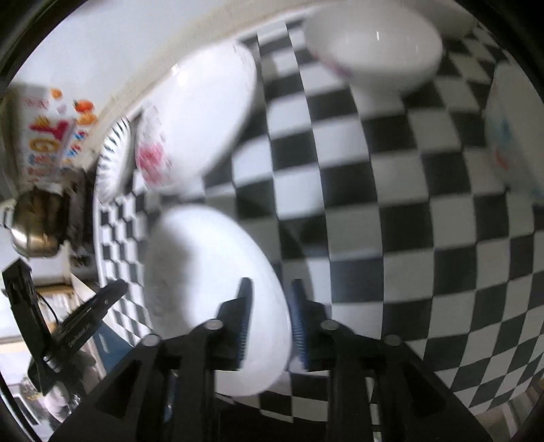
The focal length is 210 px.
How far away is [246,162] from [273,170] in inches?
1.24

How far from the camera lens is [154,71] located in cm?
26.3

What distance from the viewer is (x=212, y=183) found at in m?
0.212

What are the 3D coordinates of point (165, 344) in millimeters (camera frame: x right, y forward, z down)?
(-41, 65, 44)

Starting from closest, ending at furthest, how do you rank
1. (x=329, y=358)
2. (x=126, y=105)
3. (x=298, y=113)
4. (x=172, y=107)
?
(x=329, y=358) → (x=298, y=113) → (x=172, y=107) → (x=126, y=105)

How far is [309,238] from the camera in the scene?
0.547 ft

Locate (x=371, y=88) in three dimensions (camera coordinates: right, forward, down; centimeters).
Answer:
(8.6, 13.4, -12.2)

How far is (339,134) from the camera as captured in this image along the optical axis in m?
0.154

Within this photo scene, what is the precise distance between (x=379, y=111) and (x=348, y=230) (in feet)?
0.344

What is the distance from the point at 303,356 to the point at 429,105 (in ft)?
0.665

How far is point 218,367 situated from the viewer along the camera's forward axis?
63mm

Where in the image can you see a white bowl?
(377, 47)

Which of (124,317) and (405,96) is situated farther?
(124,317)

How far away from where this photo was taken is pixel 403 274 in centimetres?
13.3

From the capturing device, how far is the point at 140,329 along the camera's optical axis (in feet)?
0.995

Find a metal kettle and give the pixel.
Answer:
[37, 224]

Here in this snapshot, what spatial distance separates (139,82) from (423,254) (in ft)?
1.703

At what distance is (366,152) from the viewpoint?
145 mm

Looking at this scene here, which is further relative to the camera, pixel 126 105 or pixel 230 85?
pixel 126 105
